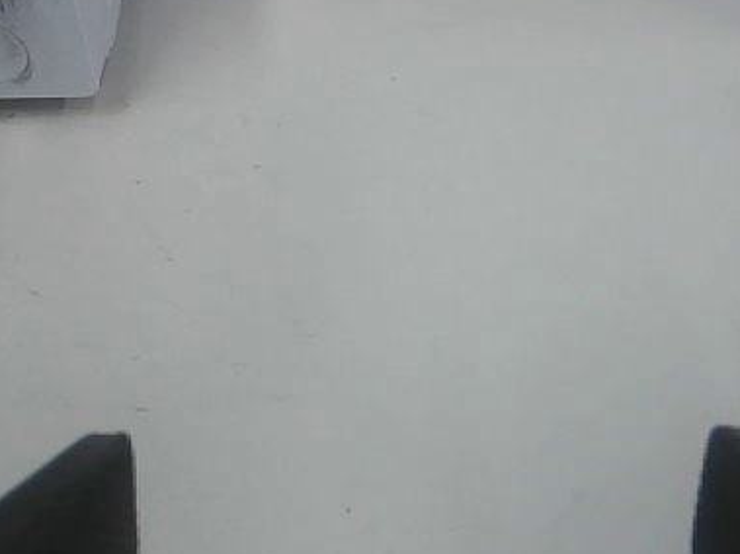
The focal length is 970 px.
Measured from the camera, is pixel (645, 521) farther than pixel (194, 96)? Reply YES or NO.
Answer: NO
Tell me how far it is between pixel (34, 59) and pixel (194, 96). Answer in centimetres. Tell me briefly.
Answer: About 8.4 centimeters apart.
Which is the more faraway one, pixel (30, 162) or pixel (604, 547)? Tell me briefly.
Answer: Pixel (30, 162) lies farther out.
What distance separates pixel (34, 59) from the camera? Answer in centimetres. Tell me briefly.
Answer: The depth is 48.6 centimeters.
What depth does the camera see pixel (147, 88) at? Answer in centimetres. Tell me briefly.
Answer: Maybe 53.6 centimeters.
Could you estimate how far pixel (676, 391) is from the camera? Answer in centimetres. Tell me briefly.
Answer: 41.7 centimeters, roughly.
